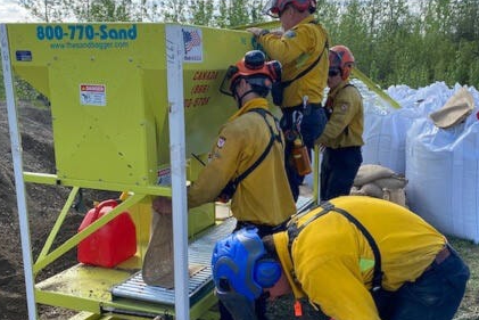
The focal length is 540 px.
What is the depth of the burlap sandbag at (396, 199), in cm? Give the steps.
Endpoints: (383, 198), (406, 198)
True size ~ 24.8 cm
Size in the image = 406 - 383 = 23 px
Depth = focal length * true size / size in the image = 540 * 24.8 / 23 = 582.3 cm
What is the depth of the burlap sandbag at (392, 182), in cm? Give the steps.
Endpoints: (373, 183), (406, 179)
True size ~ 35.8 cm
Size in the image = sqrt((406 - 373)**2 + (183 - 179)**2) = 33 px
Depth = focal length * true size / size in the image = 540 * 35.8 / 33 = 585.8 cm
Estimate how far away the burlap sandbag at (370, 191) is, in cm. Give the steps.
Endpoints: (359, 189), (383, 194)
True size ~ 26.4 cm
Size in the image = sqrt((383 - 359)**2 + (194 - 189)**2) = 25 px
Depth = focal length * true size / size in the image = 540 * 26.4 / 25 = 570.2 cm
